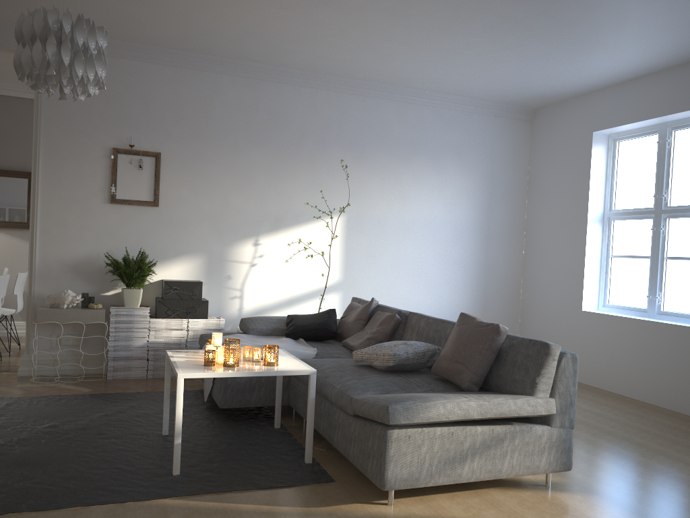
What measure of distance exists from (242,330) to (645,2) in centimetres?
362

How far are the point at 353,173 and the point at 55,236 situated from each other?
2.71 meters

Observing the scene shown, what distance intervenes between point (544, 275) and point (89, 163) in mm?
4519

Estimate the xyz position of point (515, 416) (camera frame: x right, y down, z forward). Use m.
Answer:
(0.80, 0.69, 2.81)

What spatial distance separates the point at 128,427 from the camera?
3636 mm

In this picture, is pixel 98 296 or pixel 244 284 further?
pixel 244 284

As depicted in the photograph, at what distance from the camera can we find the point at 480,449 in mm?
2802

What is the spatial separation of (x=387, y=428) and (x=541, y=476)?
3.59ft

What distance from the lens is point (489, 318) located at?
6.49 meters

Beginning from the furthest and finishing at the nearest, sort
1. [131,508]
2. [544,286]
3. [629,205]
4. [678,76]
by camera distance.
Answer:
[544,286] → [629,205] → [678,76] → [131,508]

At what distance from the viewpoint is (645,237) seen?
213 inches

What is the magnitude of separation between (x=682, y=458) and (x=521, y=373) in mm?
1447

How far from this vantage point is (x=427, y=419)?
104 inches

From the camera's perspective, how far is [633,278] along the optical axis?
552cm

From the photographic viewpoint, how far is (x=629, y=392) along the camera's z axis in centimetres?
521

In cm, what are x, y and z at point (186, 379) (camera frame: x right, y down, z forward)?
(-133, 93, 502)

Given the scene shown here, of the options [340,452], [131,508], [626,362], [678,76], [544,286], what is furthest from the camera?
[544,286]

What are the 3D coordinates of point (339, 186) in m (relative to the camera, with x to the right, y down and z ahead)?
(-0.06, -0.79, 5.79)

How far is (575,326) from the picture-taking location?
19.2 ft

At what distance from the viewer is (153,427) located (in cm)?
365

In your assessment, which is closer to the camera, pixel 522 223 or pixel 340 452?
pixel 340 452

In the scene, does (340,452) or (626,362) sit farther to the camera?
(626,362)

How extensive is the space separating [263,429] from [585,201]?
3.86 metres
